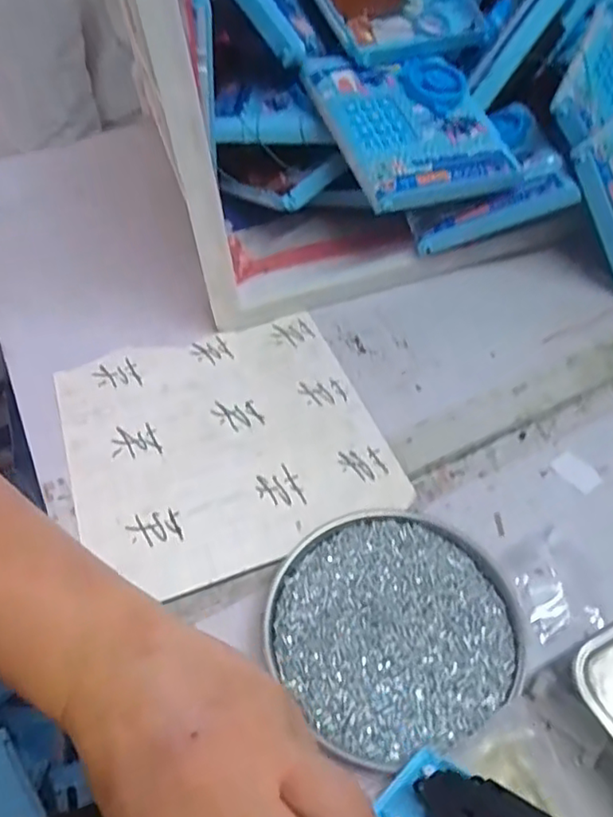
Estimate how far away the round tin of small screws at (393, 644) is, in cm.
34.5
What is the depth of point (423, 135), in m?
0.486
